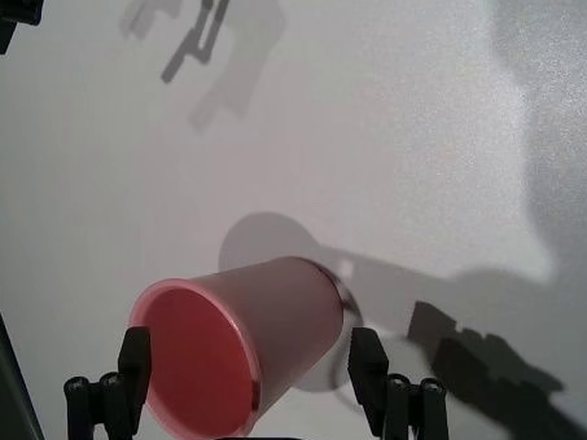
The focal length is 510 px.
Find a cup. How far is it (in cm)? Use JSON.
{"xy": [237, 334], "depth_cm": 17.3}
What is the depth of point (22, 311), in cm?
43.4
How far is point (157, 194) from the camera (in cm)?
31.2
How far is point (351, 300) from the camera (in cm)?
23.7
